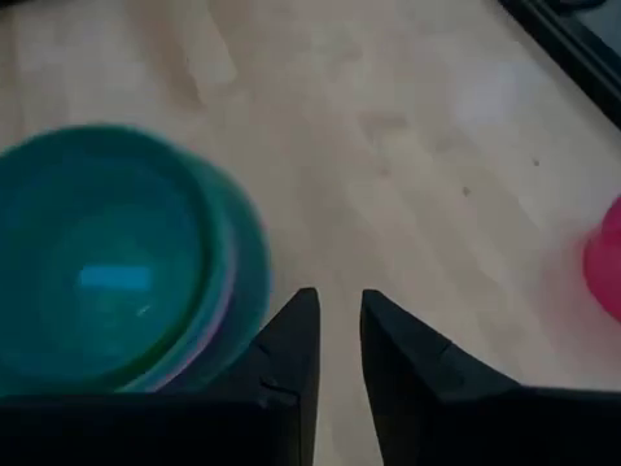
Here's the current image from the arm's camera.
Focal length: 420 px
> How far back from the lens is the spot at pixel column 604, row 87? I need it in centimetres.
40.0cm
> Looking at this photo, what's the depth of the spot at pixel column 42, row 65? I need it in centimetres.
44.9cm
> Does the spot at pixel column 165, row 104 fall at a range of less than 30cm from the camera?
no
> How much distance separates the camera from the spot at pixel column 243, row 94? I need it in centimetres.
42.4cm
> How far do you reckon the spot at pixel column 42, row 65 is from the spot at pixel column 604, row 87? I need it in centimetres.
57.1cm
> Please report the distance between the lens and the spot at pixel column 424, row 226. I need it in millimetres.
354mm
